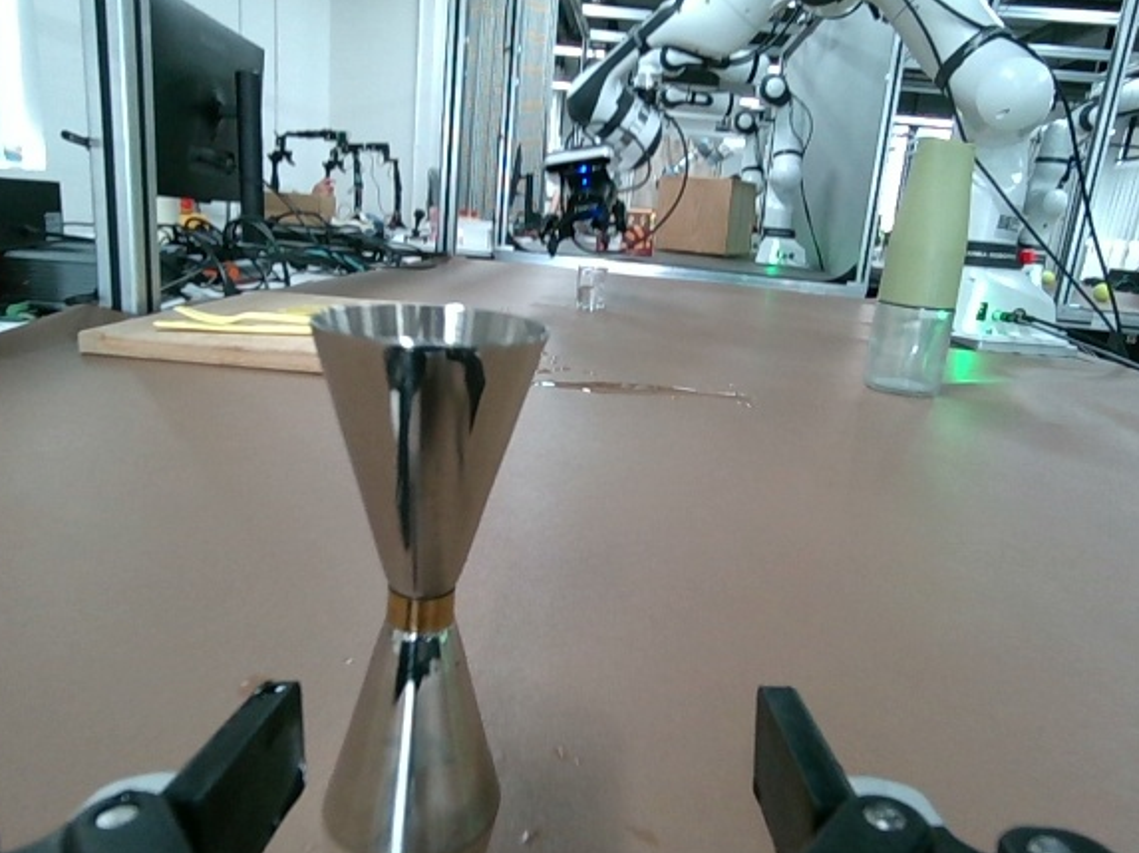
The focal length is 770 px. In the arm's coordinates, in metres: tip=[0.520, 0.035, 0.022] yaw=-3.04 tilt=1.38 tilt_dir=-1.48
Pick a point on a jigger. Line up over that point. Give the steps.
Jigger: at (426, 380)
Spot straight below the gripper: (524, 843)
Error right in the picture: about -0.021 m
Error up in the picture: about -0.011 m, ignoring height (the point only appears above the landing spot because of the viewpoint)
Picture right, in the arm's axes = (cos(yaw), sin(yaw)) = (cos(-3.04), sin(-3.04)) = (-0.995, -0.101)
Picture up, in the arm's axes = (-sin(yaw), cos(yaw)) = (0.101, -0.995)
Move = error right * picture right + error up * picture up = -0.021 * (-0.995, -0.101) + (-0.011) * (0.101, -0.995) = (0.020, 0.013) m
Goal = tip + move = (0.520, 0.035) + (0.020, 0.013) = (0.540, 0.048) m
Length of the move = sqrt(0.020^2 + 0.013^2) = 0.024 m
Lined up before moving (within 0.02 m)? 0.024 >= 0.02, so no
